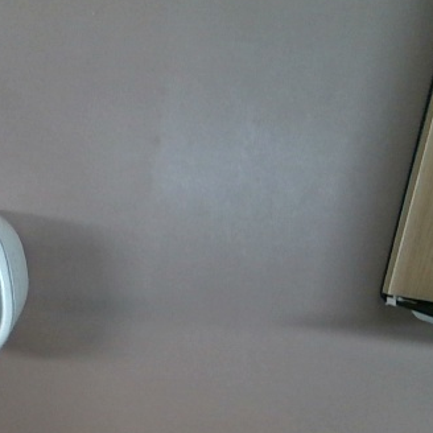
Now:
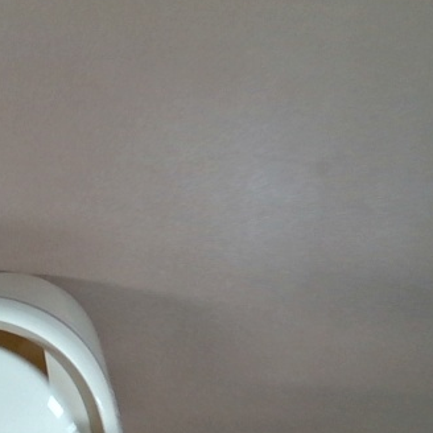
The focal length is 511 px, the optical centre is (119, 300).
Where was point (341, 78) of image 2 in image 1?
[166, 86]
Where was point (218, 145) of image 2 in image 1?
[93, 127]
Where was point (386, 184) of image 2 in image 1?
[199, 150]
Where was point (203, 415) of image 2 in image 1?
[92, 295]
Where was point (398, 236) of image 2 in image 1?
[209, 182]
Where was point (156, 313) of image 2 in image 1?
[60, 230]
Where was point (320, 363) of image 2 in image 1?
[164, 263]
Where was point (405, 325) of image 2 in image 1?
[218, 239]
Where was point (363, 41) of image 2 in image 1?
[179, 63]
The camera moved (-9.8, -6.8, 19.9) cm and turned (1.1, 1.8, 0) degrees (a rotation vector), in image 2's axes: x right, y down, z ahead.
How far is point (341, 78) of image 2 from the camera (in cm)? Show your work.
In image 1: (166, 86)
Lens distortion: small
Without the rotation = (166, 86) rotated by (-1.1, -1.8, 0) degrees = (150, 98)
Disparity in x = 150 - 341 = -191 px
Pixels from centre = 150 - 119 = 31 px
Depth = (focal length · move right - pixels from centre · move ahead) / disparity = (511 · (-9.8) - 31 · 19.9) / (-191) = (-5007.8 - 616.9) / (-191) = -5624.7 / (-191) = 29.4 cm
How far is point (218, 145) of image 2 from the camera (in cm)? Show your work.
In image 1: (93, 127)
Lens distortion: small
Without the rotation = (93, 127) rotated by (-1.1, -1.8, 0) degrees = (77, 138)
Disparity in x = 77 - 218 = -141 px
Pixels from centre = 77 - 119 = -42 px
Depth = (focal length · move right - pixels from centre · move ahead) / disparity = (511 · (-9.8) - (-42) · 19.9) / (-141) = (-5007.8 - (-835.8)) / (-141) = -4172 / (-141) = 29.6 cm
